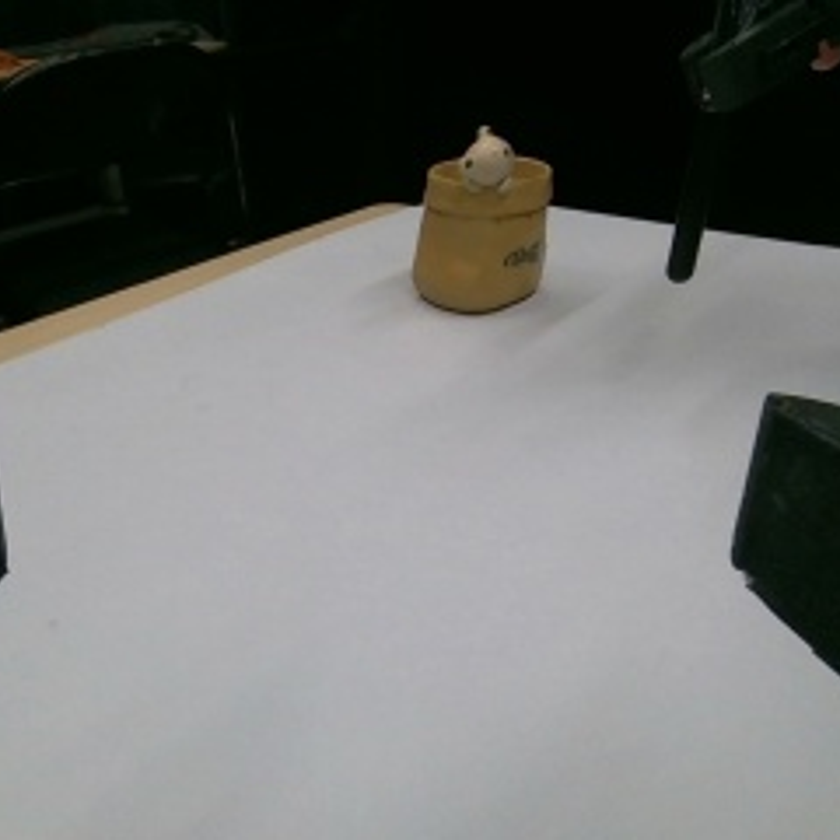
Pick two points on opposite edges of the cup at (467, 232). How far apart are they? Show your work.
Actual size ≈ 7.4 cm
Endpoints: (421, 227), (543, 241)
Apparent size = √((543 − 421)² + (241 − 227)²) = 123 px
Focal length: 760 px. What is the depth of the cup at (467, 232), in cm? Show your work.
Depth = focal length × actual size ÷ apparent size = 760 × 7.4 ÷ 123 = 45.7 cm
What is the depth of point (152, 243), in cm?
140.4
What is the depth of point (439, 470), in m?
0.33
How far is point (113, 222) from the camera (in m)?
1.54
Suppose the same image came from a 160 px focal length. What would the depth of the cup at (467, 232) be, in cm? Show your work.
Depth = focal length × actual size ÷ apparent size = 160 × 7.4 ÷ 123 = 9.6 cm
